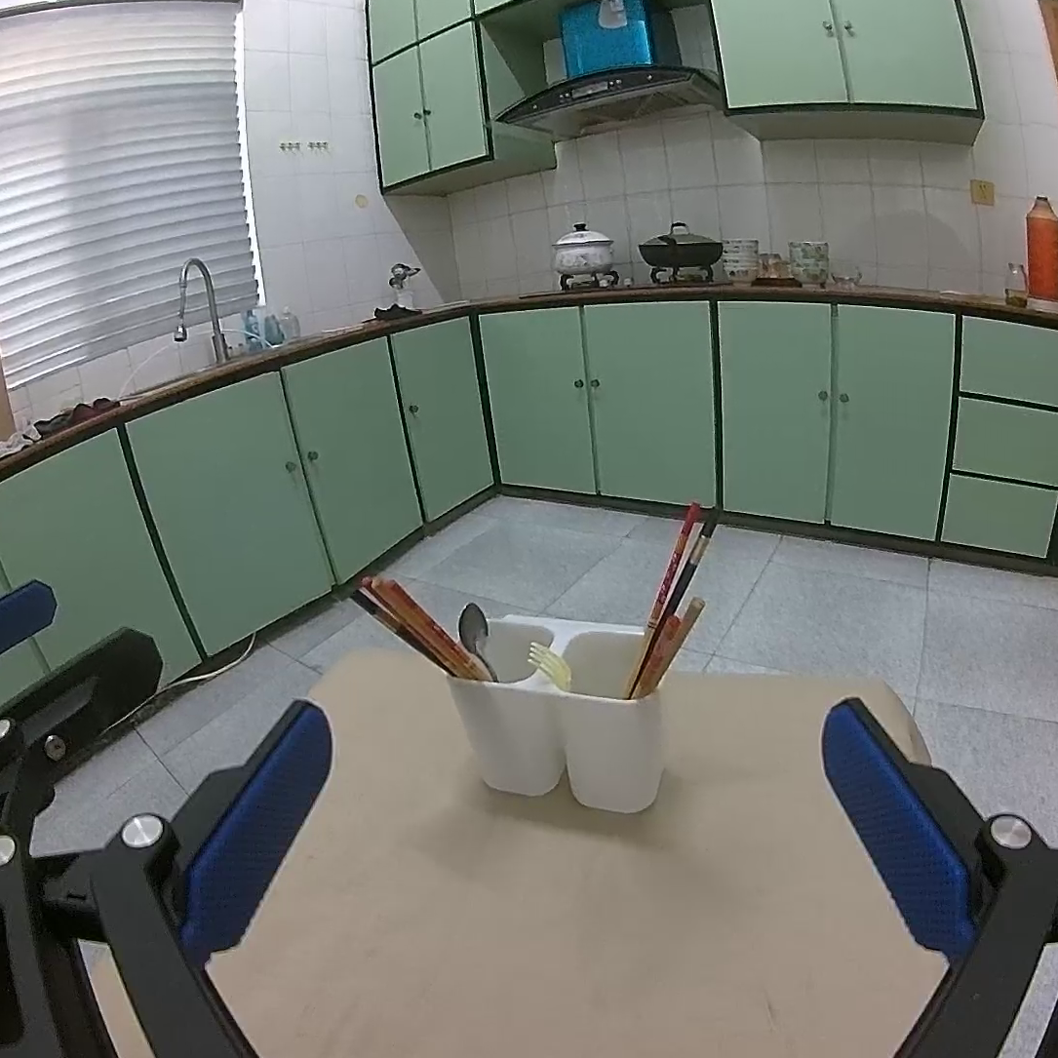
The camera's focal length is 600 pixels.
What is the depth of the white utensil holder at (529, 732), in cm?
40.5
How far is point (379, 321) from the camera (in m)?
1.901
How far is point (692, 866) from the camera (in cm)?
35.9
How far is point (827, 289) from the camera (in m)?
1.489
